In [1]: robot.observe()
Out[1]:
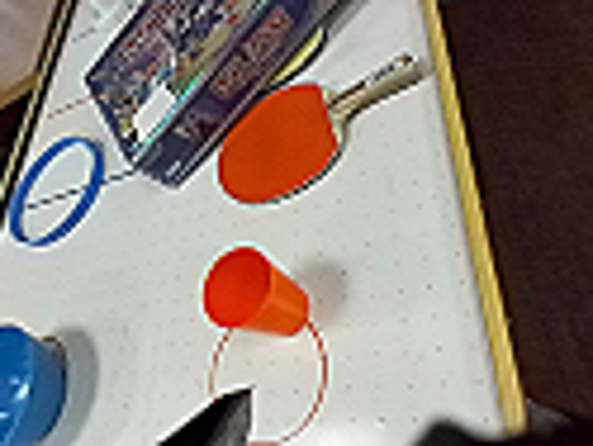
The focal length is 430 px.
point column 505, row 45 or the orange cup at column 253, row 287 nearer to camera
the orange cup at column 253, row 287

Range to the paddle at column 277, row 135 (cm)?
51.5 centimeters

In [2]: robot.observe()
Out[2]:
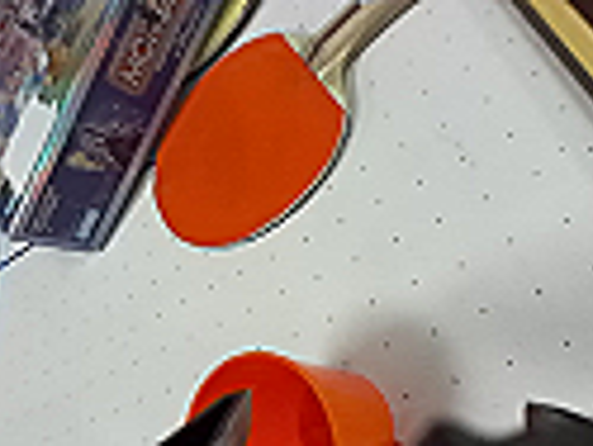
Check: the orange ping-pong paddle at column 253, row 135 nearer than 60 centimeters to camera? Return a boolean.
true

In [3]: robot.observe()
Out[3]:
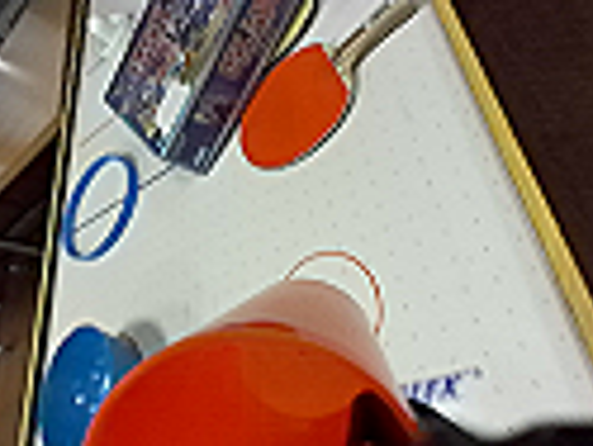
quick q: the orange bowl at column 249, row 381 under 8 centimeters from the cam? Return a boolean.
false

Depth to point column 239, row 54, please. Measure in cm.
54.3 centimeters

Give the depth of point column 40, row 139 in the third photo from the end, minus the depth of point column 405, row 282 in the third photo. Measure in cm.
48.9 centimeters

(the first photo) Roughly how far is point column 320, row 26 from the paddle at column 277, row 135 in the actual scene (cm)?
15.9 centimeters

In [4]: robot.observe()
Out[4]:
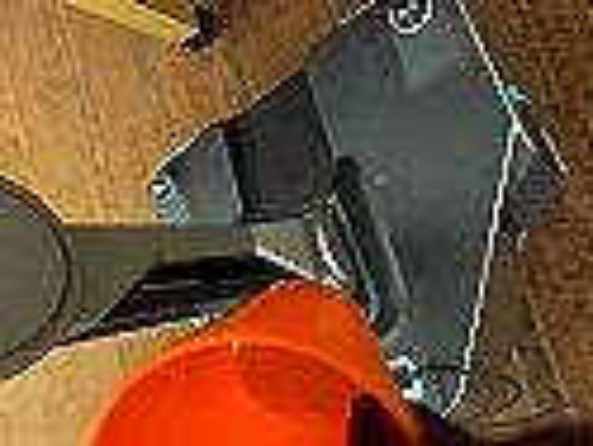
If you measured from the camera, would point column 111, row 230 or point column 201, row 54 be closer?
point column 111, row 230

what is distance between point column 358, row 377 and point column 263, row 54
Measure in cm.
100.6 centimeters

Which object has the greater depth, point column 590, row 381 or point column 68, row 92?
point column 68, row 92

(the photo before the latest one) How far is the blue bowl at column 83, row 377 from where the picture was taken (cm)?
59.6 centimeters

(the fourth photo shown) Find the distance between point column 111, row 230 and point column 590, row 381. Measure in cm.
75.9 centimeters

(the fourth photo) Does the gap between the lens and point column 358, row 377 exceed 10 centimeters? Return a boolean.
true

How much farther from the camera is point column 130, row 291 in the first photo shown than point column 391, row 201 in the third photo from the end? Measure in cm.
30.0 centimeters

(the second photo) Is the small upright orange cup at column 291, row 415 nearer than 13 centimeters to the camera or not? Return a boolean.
false

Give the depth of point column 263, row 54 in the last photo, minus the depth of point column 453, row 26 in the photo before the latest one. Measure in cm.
62.2 centimeters

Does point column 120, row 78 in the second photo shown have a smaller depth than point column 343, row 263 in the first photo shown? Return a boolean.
true

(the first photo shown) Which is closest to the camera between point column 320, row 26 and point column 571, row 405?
point column 320, row 26

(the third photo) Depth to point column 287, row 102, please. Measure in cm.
53.2 centimeters

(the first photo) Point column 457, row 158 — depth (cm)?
37.4 centimeters

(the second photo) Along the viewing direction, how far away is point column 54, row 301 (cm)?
39.6 centimeters

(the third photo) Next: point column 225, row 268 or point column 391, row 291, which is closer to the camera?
point column 391, row 291

